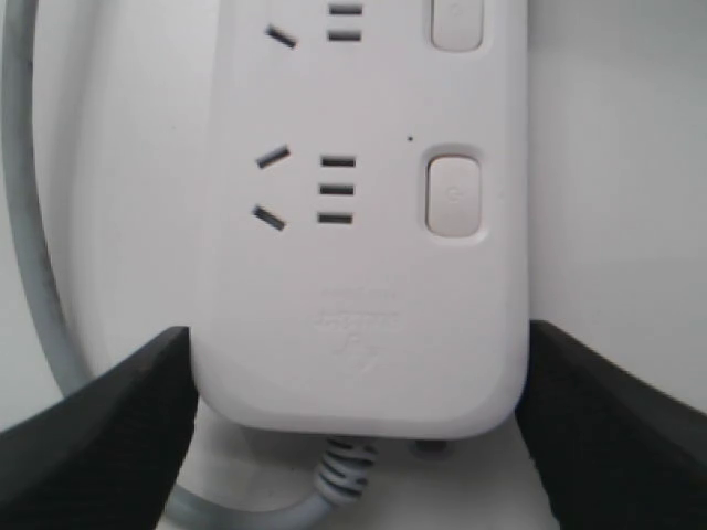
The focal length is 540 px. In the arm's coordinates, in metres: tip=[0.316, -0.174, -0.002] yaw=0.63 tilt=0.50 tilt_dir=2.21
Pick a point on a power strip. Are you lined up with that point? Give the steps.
Power strip: at (361, 306)
Going straight down, the gripper lands at: (359, 385)
Offset right in the picture ≈ 0.000 m
Offset up in the picture ≈ 0.017 m
Picture right, in the arm's axes = (cos(yaw), sin(yaw)) = (cos(0.63), sin(0.63)) = (0.808, 0.589)
Picture up, in the arm's axes = (-sin(yaw), cos(yaw)) = (-0.589, 0.808)
Move = offset right · picture right + offset up · picture up = 0.000 · (0.808, 0.589) + 0.017 · (-0.589, 0.808) = (-0.010, 0.014) m
Target = tip + move = (0.316, -0.174) + (-0.010, 0.014) = (0.306, -0.160) m
Distance to move = √((-0.010)² + 0.014²) = 0.017 m
Lined up (within 0.02 m)? 0.017 < 0.02, so yes
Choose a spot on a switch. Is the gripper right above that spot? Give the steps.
Switch: at (453, 176)
Going straight down, the gripper lands at: (359, 385)
Offset right in the picture ≈ 0.019 m
Offset up in the picture ≈ 0.044 m
Picture right, in the arm's axes = (cos(yaw), sin(yaw)) = (cos(0.63), sin(0.63)) = (0.808, 0.589)
Picture up, in the arm's axes = (-sin(yaw), cos(yaw)) = (-0.589, 0.808)
Move = offset right · picture right + offset up · picture up = 0.019 · (0.808, 0.589) + 0.044 · (-0.589, 0.808) = (-0.011, 0.047) m
Target = tip + move = (0.316, -0.174) + (-0.011, 0.047) = (0.305, -0.127) m
Distance to move = √((-0.011)² + 0.047²) = 0.048 m
Lined up (within 0.02 m)? 0.048 ≥ 0.02, so no
